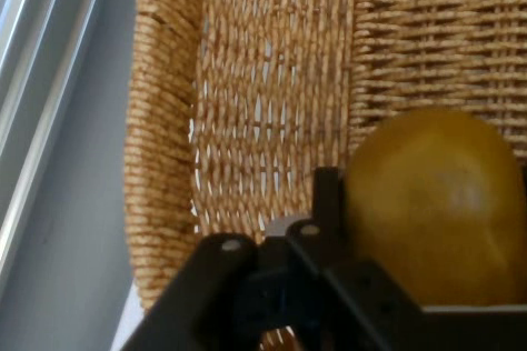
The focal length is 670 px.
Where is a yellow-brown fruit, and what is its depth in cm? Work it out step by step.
Pixel: (437, 203)
Endpoints: (349, 234), (525, 196)
Apparent span = √((525 - 349)² + (234 - 196)²) = 180 px
True span ≈ 4.2 cm
Distance = focal length · true span / apparent span = 670 · 4.2 / 180 = 15.6 cm
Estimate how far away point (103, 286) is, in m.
0.391
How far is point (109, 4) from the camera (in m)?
0.412
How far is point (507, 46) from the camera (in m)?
0.224
